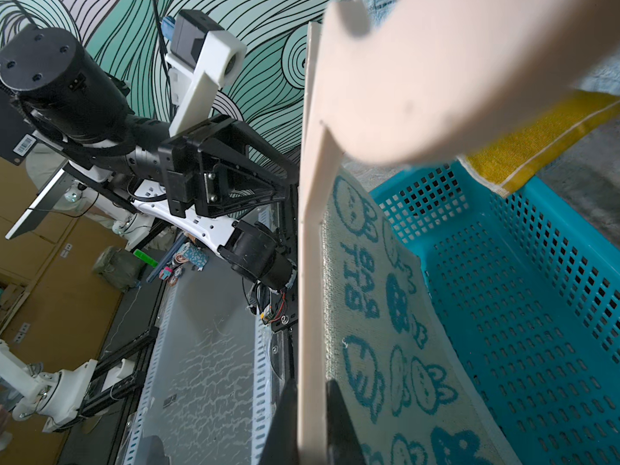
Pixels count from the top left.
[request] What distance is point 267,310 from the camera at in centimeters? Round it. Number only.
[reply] 56
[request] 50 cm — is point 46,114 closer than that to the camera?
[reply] Yes.
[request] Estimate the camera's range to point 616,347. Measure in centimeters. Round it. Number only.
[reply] 25
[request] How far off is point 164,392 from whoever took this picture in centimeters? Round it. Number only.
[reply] 64
